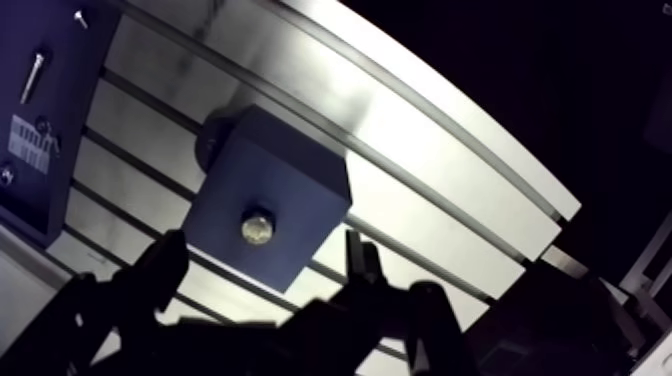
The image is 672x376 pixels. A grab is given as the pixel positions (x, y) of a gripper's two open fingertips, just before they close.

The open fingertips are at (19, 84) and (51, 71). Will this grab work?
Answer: No

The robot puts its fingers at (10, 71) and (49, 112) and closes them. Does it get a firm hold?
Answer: Yes

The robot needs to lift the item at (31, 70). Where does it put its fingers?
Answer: [[22, 66], [48, 87]]

